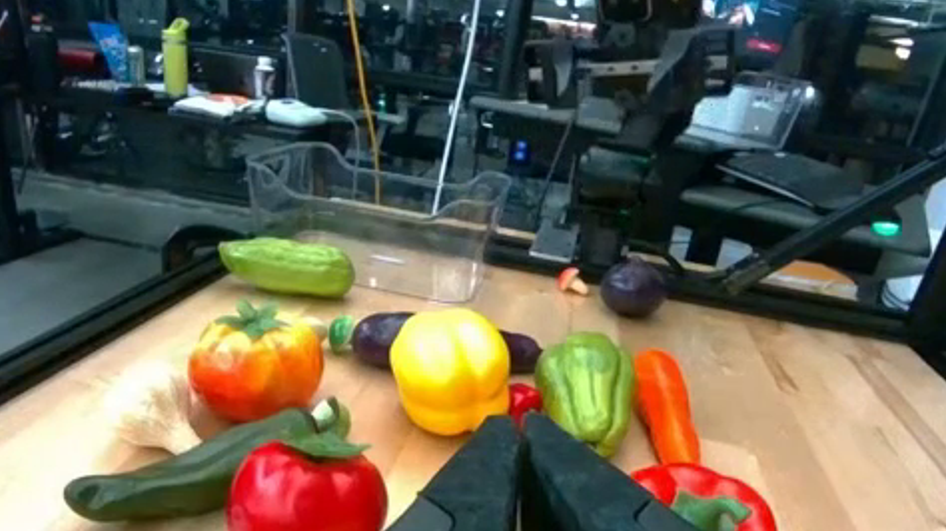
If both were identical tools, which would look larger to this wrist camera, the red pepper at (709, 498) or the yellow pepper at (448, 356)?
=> the red pepper
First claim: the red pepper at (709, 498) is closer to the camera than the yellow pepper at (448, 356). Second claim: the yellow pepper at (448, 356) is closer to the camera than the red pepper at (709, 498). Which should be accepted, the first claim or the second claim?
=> the first claim
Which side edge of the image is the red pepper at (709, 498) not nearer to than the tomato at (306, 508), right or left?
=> left
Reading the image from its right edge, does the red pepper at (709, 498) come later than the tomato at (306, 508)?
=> no
